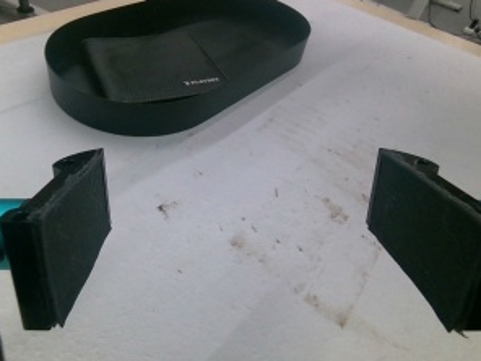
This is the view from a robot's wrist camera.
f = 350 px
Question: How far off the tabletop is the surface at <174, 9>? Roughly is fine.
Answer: 2 cm

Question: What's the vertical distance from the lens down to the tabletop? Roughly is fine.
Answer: 17 cm

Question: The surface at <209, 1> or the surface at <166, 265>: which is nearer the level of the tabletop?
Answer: the surface at <166, 265>

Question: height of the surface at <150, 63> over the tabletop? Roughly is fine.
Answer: 2 cm

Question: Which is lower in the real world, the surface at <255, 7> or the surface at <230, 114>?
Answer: the surface at <230, 114>

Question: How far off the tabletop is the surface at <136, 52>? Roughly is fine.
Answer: 2 cm

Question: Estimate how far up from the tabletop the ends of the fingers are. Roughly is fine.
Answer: 9 cm

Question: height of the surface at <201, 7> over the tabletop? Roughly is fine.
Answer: 2 cm

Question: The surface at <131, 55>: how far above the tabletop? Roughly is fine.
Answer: 2 cm

